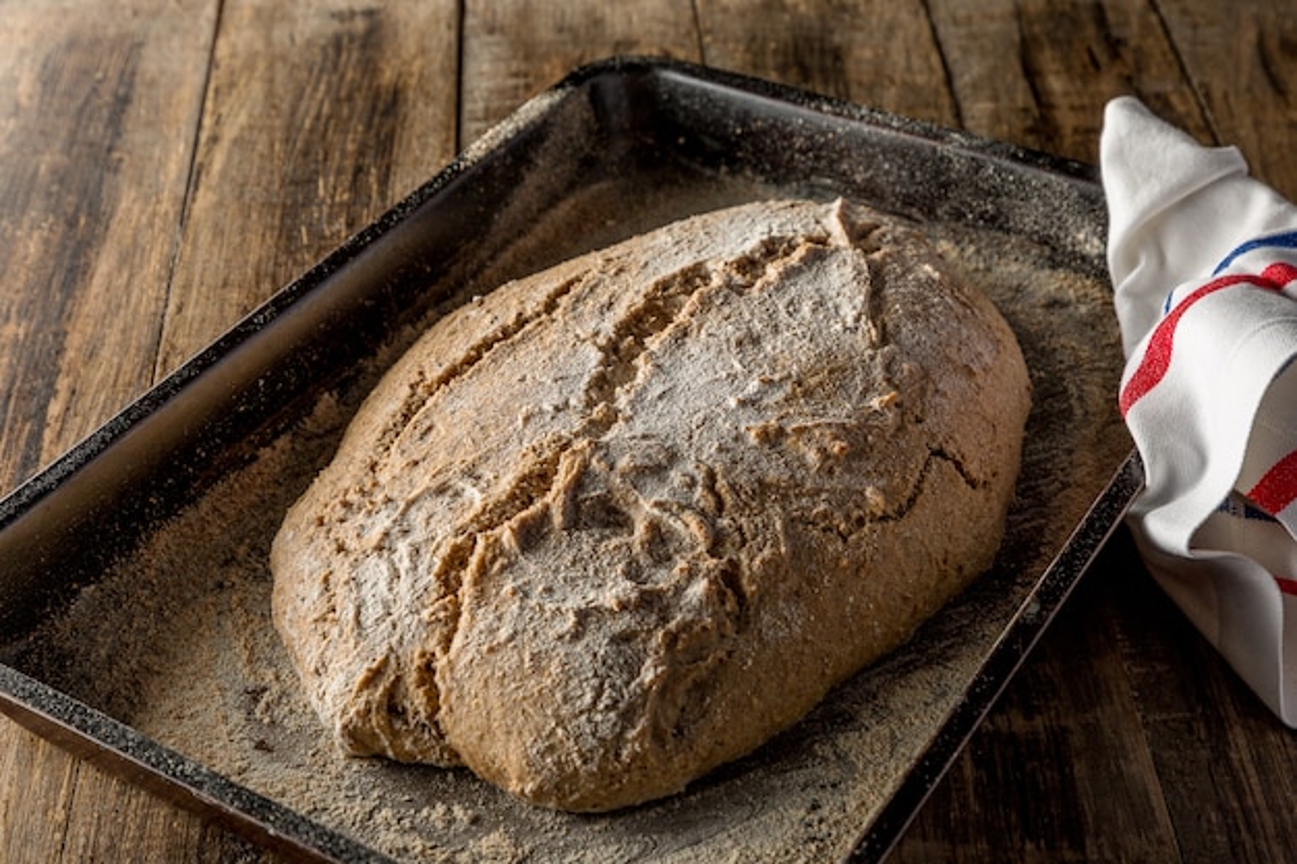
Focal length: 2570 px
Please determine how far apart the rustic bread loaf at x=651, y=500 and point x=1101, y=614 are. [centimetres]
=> About 16.8 cm.
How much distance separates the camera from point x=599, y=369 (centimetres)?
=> About 85.3 cm.
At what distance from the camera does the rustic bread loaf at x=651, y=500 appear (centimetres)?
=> About 80.0 cm.
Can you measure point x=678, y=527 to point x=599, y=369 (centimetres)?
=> About 8.1 cm.
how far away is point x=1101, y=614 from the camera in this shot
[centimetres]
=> About 86.1 cm.
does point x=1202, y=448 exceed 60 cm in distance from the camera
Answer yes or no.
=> Yes.
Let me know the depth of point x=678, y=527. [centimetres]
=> About 79.5 cm.
